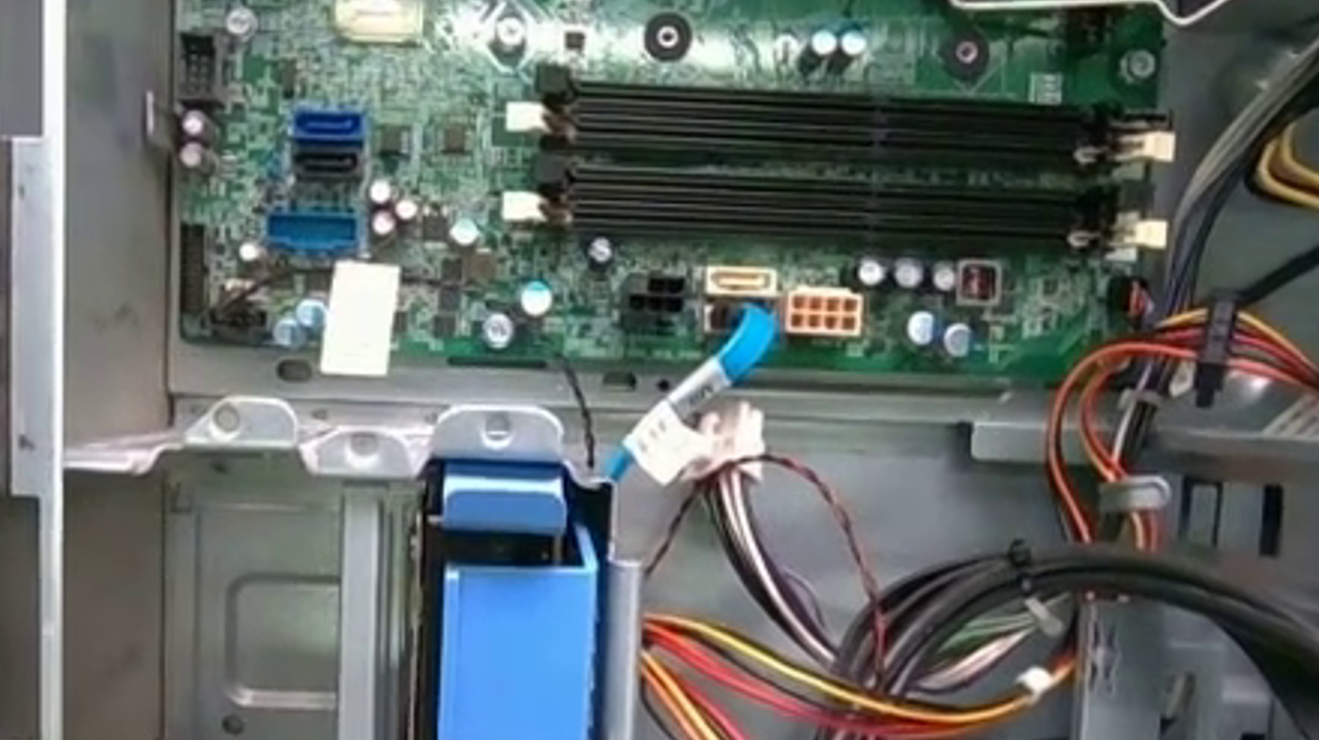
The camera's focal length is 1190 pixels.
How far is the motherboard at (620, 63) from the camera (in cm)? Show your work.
Real span: about 24.2 cm
Edges: (175, 53), (1158, 76)
Apparent span = sqrt((1158 - 175)^2 + (76 - 53)^2) = 983 px
Depth = focal length * real span / apparent span = 1190 * 24.2 / 983 = 29.3 cm
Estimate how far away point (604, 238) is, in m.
0.293
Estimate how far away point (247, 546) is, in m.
0.314
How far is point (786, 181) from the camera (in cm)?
28.9
